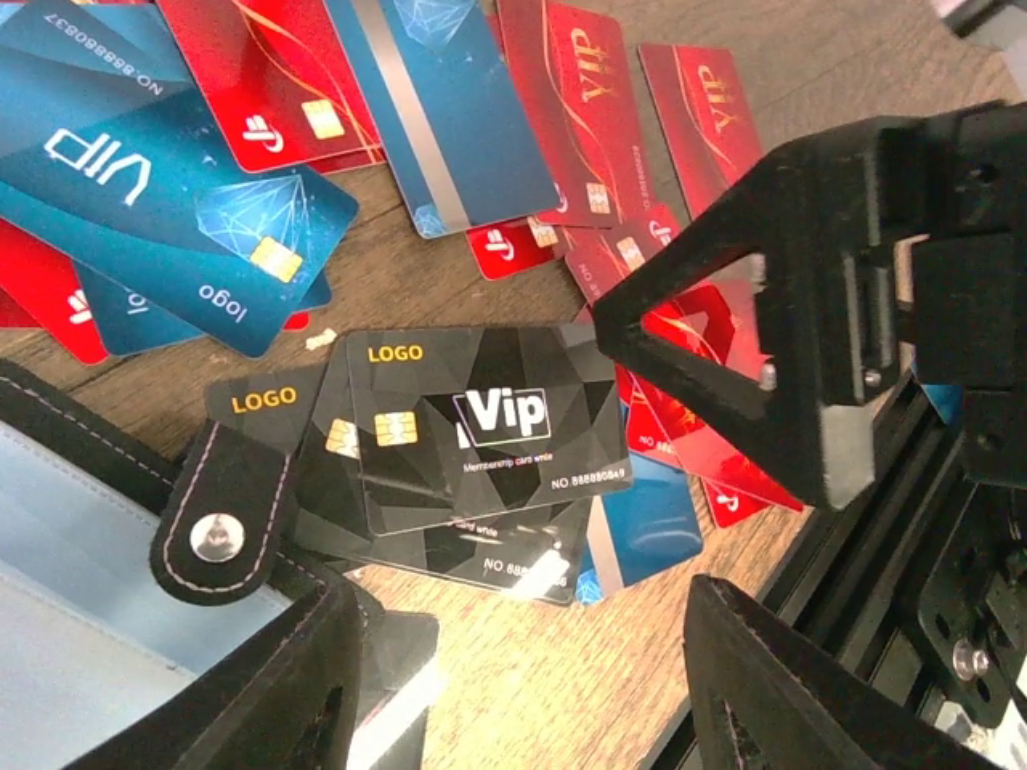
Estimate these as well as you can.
<question>Were the blue VIP card @ (119, 172) exchanged with an item placed at the very middle of the picture, in which direction, right or left, would the item be carried?</question>
<answer>Left</answer>
<question>To shift the view from the black VIP card @ (478, 421) toward the red VIP credit card @ (268, 64), should the camera pan right or left?</question>
<answer>Left</answer>
<question>Between the black VIP card @ (478, 421) and the blue VIP card @ (119, 172), which would max() with key set to pixel x return, the blue VIP card @ (119, 172) or the black VIP card @ (478, 421)?</question>
<answer>The black VIP card</answer>
<question>With y measured upward from the image's bottom edge, is the y of the black VIP card @ (478, 421) less than the y of the red VIP credit card @ (268, 64)?</question>
<answer>Yes</answer>
<question>Is the horizontal gap from the red VIP credit card @ (268, 64) to the right edge bigger than half the image width?</question>
<answer>Yes</answer>
